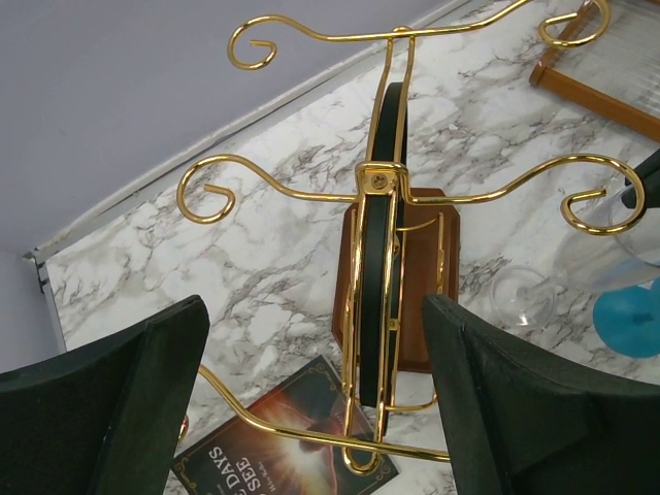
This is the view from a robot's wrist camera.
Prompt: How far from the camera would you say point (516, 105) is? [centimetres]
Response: Approx. 51.0 centimetres

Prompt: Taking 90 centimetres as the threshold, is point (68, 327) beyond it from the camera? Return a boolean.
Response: False

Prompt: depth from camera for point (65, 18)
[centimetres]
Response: Approx. 38.6 centimetres

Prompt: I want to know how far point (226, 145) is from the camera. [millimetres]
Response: Approx. 587 millimetres

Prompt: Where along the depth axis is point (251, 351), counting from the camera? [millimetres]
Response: Approx. 487 millimetres

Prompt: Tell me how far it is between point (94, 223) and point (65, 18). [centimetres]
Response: Approx. 30.3 centimetres

